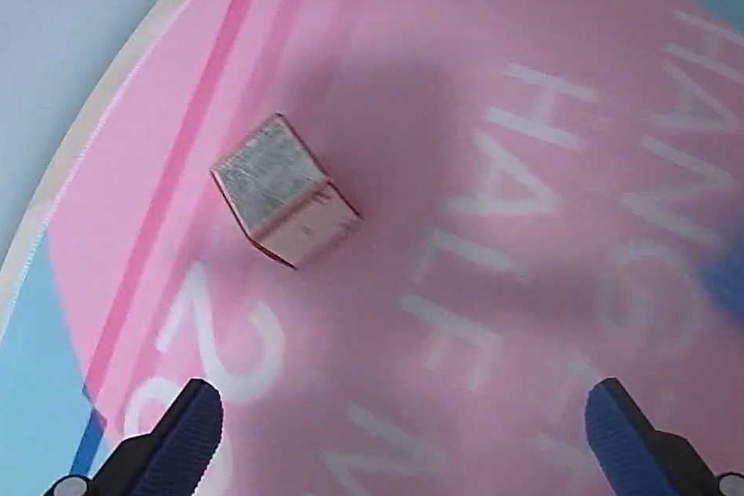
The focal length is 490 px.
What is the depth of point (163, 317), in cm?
22.6
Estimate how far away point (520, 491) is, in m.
0.169
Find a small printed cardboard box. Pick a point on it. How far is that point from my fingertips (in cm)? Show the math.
Where the fingertips would meet: at (403, 389), depth: about 13.1 cm
Small printed cardboard box: at (284, 190), depth: about 18.1 cm
Forward = object depth - fingertip depth = 18.1 - 13.1 = 5.0 cm
Right of the fingertips: about -4.5 cm
Down from the fingertips: about -6.2 cm
Total distance = sqrt(forward^2 + right^2 + down^2) = sqrt(5.0^2 + (-4.5)^2 + (-6.2)^2) = 9.1 cm
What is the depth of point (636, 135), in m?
0.199
